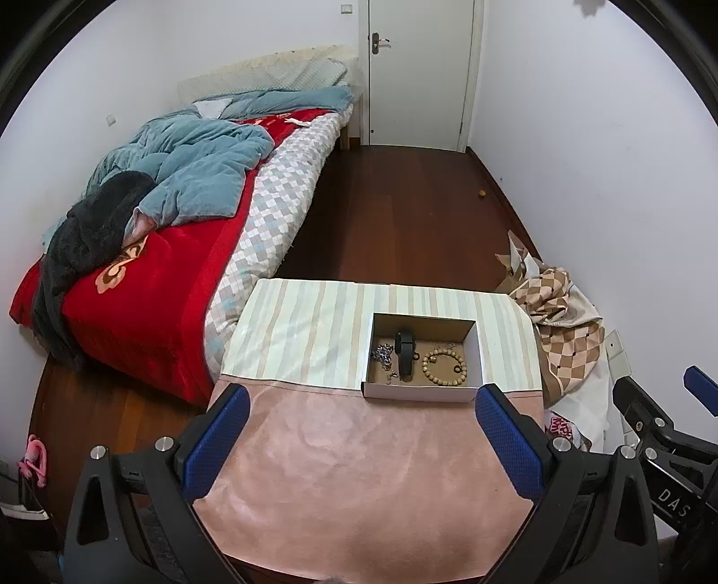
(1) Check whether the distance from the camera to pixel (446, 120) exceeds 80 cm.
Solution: Yes
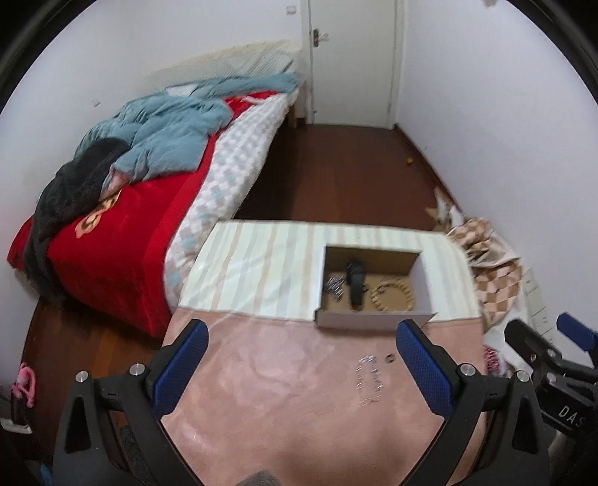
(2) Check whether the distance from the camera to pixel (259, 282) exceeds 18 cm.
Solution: Yes
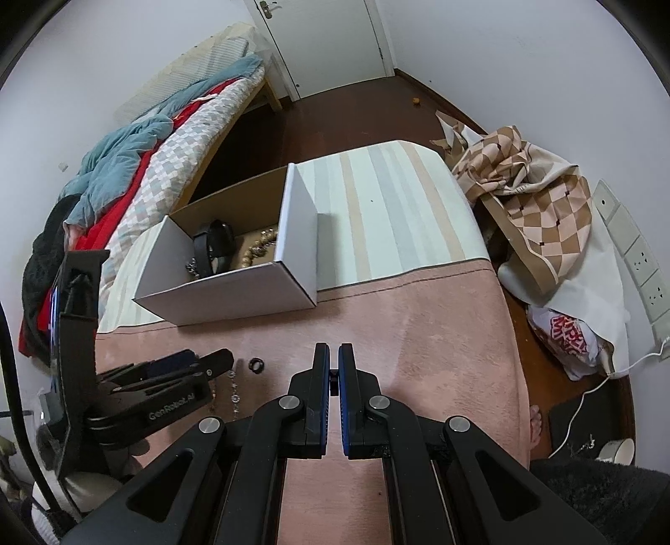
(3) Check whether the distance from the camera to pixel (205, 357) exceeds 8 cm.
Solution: Yes
